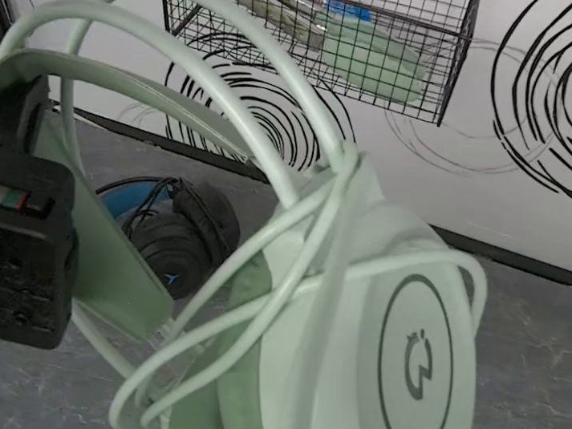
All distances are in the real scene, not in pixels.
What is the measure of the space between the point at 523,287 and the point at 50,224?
26.53 inches

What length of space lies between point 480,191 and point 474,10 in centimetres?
27.2

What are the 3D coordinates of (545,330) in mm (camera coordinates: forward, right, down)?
(680, 319, 131)

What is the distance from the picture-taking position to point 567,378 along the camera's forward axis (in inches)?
25.35

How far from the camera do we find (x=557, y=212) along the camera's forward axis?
70.4 centimetres

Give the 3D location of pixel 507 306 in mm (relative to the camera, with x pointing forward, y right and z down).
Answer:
(695, 280, 106)

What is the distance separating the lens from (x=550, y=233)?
28.81 inches

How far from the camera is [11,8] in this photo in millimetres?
835

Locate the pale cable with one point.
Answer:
(280,147)

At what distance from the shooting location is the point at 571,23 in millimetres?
538

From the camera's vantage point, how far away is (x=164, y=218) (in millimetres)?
636

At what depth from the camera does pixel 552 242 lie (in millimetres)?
738

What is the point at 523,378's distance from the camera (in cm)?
64.1
